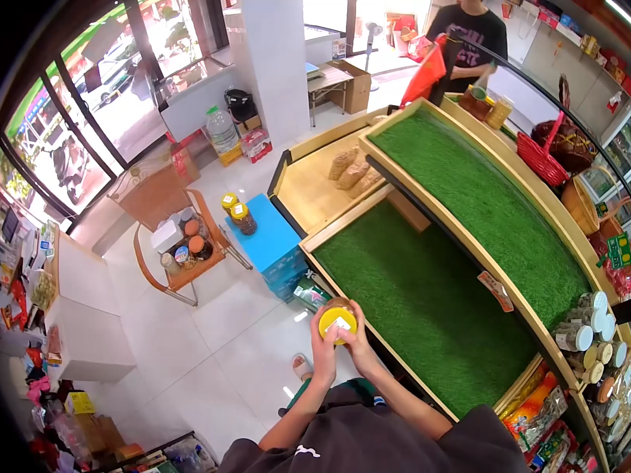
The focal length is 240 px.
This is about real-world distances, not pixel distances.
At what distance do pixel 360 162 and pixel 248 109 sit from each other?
55.10 inches

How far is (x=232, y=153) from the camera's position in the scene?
216.9cm

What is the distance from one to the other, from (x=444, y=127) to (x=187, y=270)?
143.9cm

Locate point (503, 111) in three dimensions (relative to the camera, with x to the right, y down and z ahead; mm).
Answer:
(804, -577, 722)

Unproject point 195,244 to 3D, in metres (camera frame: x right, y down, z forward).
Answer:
(-0.673, 0.036, 1.232)

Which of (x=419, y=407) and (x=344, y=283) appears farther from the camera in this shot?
(x=344, y=283)

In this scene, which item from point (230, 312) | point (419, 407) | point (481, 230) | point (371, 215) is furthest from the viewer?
point (230, 312)

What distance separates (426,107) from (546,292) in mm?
770

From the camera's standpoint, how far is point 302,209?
1.204 metres

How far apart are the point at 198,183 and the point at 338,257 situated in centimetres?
164.7

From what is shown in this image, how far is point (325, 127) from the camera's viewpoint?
2.499m

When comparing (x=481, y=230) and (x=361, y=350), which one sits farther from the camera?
(x=481, y=230)

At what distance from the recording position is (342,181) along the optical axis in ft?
4.100

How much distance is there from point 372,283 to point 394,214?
33.4cm

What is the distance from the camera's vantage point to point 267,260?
3.457 ft

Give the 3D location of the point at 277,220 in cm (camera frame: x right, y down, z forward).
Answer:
(-17.9, -7.7, 113.1)

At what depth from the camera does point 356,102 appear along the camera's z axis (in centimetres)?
246.9

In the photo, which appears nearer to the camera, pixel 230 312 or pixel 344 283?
pixel 344 283

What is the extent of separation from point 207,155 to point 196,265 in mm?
1496

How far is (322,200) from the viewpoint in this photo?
125.2cm

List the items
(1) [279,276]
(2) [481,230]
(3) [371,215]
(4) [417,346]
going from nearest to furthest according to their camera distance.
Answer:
(2) [481,230]
(4) [417,346]
(3) [371,215]
(1) [279,276]

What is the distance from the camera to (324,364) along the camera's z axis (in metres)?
0.412

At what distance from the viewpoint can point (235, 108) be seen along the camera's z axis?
1.879m
